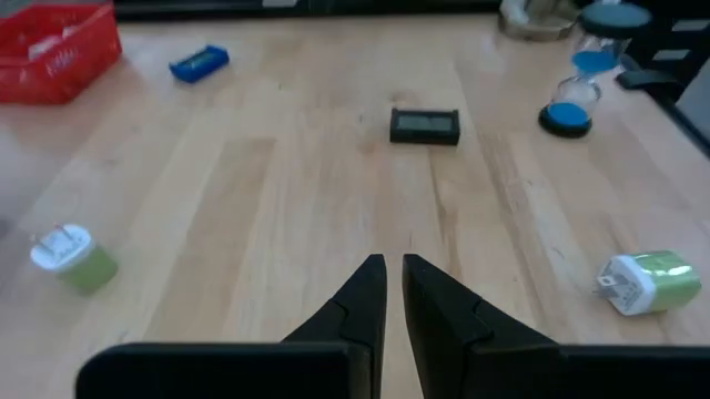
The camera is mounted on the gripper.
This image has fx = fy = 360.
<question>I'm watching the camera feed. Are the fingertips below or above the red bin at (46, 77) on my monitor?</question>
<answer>below</answer>
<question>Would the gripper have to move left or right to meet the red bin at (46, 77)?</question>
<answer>left</answer>
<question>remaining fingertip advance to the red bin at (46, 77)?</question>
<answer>around 29.1 centimeters</answer>
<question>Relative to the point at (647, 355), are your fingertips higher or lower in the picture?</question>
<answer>higher</answer>
